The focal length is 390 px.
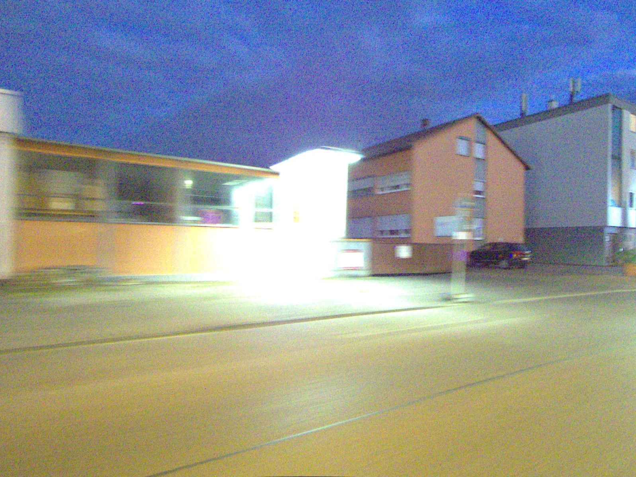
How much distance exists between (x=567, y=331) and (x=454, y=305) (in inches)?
139

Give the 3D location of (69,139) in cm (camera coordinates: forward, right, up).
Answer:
(1236, -795, 305)

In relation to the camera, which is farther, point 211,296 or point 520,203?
point 520,203

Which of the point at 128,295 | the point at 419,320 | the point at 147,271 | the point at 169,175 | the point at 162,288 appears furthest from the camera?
the point at 169,175

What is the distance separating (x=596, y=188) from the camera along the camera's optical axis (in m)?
32.3

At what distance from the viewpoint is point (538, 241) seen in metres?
36.1

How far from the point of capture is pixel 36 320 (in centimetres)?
747

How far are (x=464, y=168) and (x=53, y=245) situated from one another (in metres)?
25.8

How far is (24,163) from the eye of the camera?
1268 cm

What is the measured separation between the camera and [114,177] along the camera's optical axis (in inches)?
513

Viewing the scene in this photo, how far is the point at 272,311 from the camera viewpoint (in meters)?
8.91

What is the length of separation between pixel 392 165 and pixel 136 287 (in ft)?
65.5

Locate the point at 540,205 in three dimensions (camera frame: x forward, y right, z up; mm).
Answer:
(36005, 20141, 2868)

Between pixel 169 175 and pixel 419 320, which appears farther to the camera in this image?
pixel 169 175

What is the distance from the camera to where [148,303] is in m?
9.55

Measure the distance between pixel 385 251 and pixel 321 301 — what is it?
954 centimetres

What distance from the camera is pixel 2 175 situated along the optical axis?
11.3m

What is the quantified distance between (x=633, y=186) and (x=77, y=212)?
41.0 metres

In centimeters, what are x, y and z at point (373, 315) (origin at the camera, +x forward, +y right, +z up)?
(904, 127, -171)

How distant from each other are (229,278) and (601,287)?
14.9 meters

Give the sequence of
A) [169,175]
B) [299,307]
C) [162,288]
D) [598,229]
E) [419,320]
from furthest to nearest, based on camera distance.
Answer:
1. [598,229]
2. [169,175]
3. [162,288]
4. [299,307]
5. [419,320]

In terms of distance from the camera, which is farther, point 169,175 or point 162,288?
point 169,175

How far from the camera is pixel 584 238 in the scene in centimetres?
3296
